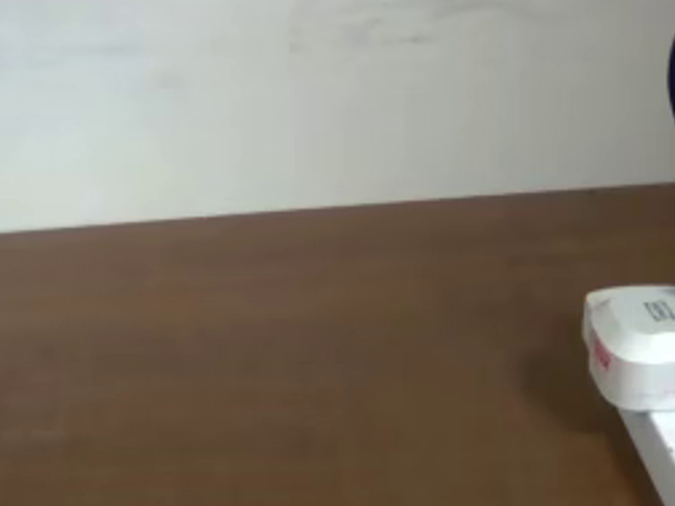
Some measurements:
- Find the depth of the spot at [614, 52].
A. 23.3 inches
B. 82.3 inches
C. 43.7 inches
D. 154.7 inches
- A
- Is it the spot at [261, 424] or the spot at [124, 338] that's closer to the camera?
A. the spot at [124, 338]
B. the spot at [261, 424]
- B
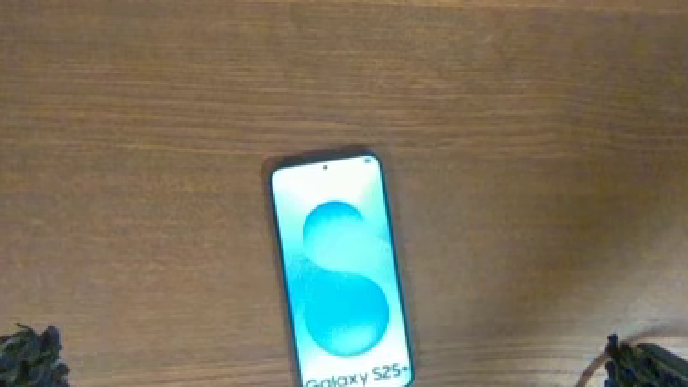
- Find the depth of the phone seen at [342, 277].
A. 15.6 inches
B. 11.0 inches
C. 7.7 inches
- A
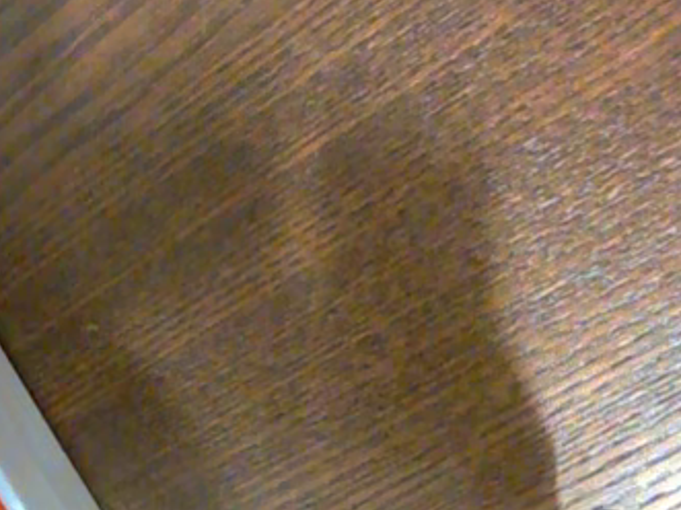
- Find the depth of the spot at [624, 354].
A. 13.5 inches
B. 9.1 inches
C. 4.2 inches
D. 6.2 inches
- C
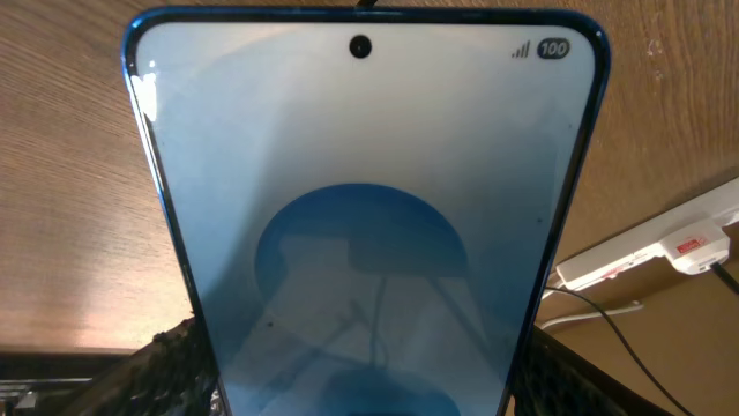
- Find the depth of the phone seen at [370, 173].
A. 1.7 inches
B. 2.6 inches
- B
